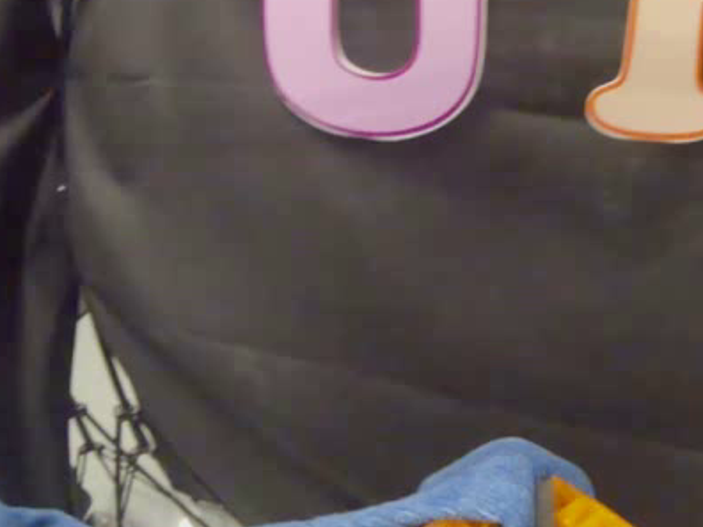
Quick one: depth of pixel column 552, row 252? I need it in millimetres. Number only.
493
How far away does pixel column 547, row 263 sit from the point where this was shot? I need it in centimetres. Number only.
49.9
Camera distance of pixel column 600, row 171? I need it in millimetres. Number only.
443
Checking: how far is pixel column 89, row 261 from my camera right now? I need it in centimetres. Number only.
81.3
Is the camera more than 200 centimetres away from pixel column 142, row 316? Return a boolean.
False
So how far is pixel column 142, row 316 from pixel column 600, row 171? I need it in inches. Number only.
26.3
